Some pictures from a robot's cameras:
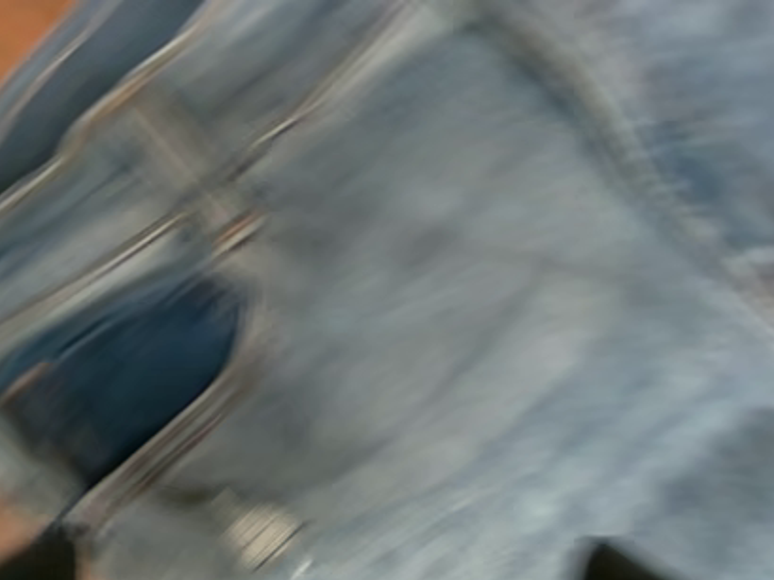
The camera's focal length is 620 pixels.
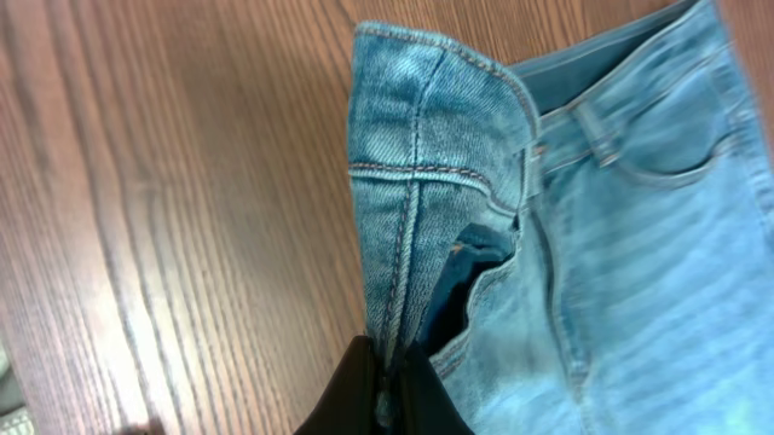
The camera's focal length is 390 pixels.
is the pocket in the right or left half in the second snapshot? right
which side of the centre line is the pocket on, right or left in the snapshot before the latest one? left
